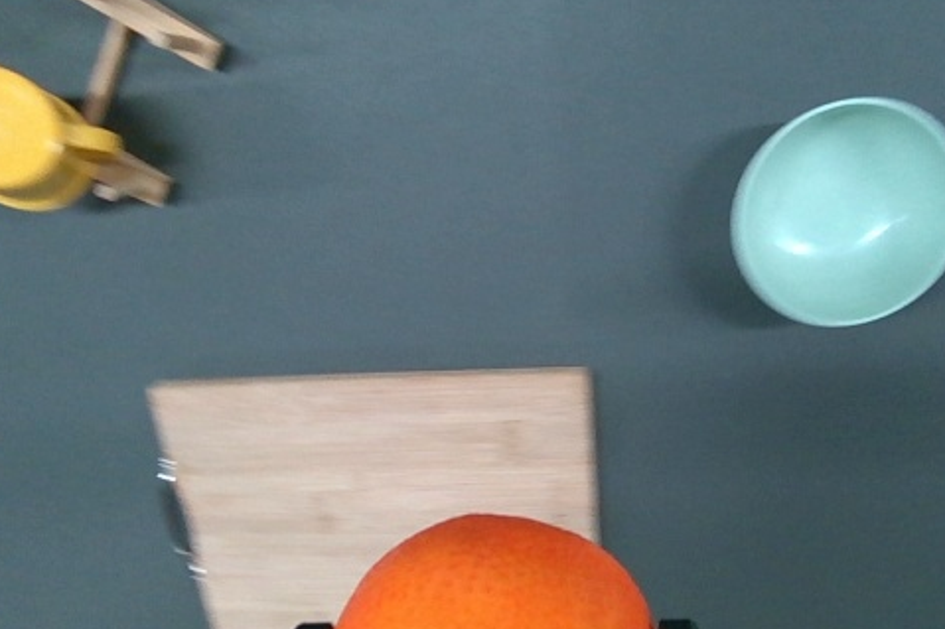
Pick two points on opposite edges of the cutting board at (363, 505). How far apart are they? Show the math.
Physical span ≈ 33.3 cm
Endpoints: (185, 513), (597, 496)
Apparent span = √((597 − 185)² + (513 − 496)²) = 412 px
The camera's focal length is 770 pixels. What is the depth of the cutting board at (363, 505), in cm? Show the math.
Depth = focal length × physical span / apparent span = 770 × 33.3 / 412 = 62.2 cm
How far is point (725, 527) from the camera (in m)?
0.594
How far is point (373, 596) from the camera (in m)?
0.138
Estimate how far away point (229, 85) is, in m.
0.504
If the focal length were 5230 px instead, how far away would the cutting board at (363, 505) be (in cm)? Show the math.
Depth = focal length × physical span / apparent span = 5230 × 33.3 / 412 = 422.7 cm
